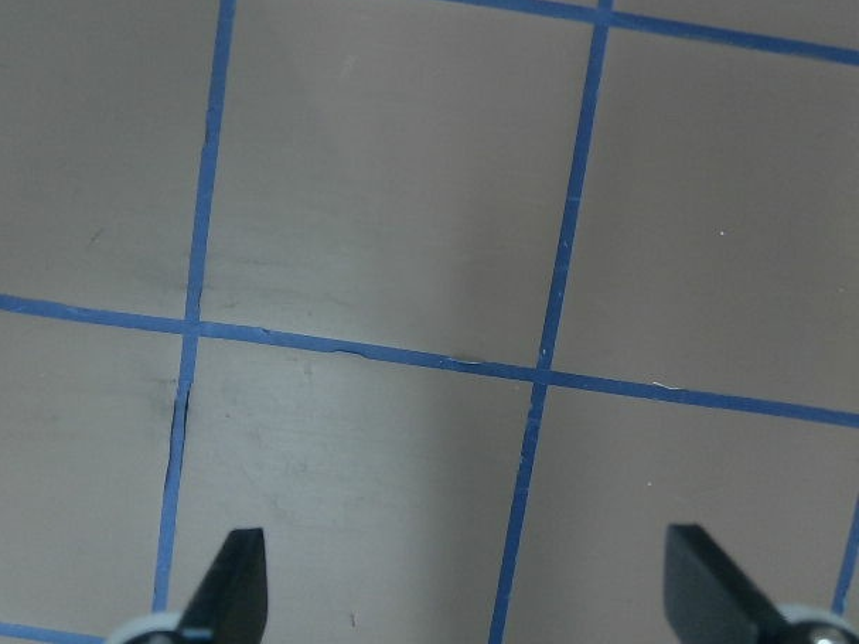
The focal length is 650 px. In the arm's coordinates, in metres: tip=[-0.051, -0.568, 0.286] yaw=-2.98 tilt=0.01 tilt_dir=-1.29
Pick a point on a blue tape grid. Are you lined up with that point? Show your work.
Blue tape grid: pixel (602, 17)
Where the gripper would land: (429, 349)
Offset right in the picture ~ 0.113 m
Offset up in the picture ~ 0.216 m
Picture right, in the arm's axes = (cos(yaw), sin(yaw)) = (cos(-2.98), sin(-2.98)) = (-0.987, -0.161)
Picture up, in the arm's axes = (-sin(yaw), cos(yaw)) = (0.161, -0.987)
Move = offset right * picture right + offset up * picture up = 0.113 * (-0.987, -0.161) + 0.216 * (0.161, -0.987) = (-0.077, -0.231) m
Goal = tip + move = (-0.051, -0.568) + (-0.077, -0.231) = (-0.128, -0.799) m
Distance to move = sqrt((-0.077)**2 + (-0.231)**2) = 0.243 m
Lined up (within 0.02 m)? 0.243 >= 0.02, so no
